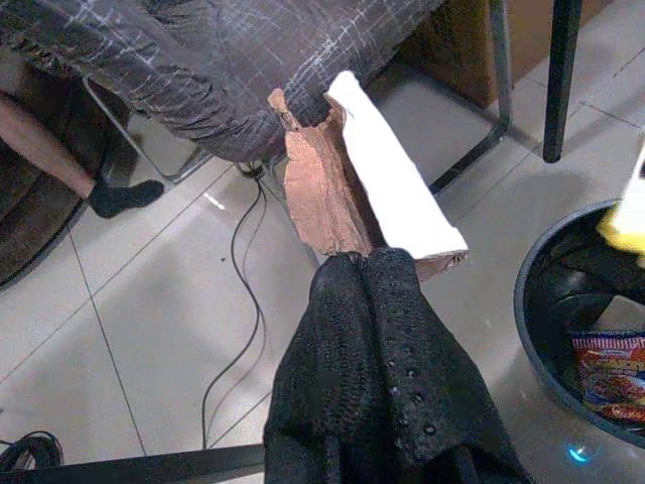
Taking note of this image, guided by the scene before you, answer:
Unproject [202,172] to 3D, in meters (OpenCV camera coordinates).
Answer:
(-0.322, -0.183, 1.056)

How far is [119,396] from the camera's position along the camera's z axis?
88.1cm

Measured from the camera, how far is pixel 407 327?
0.213ft

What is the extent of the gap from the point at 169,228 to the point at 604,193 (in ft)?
3.038

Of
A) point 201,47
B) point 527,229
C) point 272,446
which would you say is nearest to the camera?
point 272,446

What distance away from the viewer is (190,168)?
41.74 inches

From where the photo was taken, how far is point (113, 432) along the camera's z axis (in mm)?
853

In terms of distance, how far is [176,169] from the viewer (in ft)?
3.525

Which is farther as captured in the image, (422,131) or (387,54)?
(422,131)

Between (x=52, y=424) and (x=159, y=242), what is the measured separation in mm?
470

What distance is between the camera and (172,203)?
3.459 feet

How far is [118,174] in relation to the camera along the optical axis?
1182 mm

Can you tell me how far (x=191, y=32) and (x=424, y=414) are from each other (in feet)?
2.253

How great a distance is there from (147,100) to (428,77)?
0.684m

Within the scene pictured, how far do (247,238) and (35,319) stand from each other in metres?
0.660

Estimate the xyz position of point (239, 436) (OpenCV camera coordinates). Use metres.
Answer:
(-0.160, 0.352, 0.745)

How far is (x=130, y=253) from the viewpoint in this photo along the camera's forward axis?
1042 millimetres

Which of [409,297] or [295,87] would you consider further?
[295,87]

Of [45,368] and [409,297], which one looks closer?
[409,297]

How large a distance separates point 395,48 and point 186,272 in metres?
0.671

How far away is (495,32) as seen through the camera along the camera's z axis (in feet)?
2.009

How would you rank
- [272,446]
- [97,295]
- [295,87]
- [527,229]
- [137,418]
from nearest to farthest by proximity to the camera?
[272,446] < [295,87] < [527,229] < [137,418] < [97,295]

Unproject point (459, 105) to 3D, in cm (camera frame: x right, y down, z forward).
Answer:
(27.8, -29.0, 85.4)
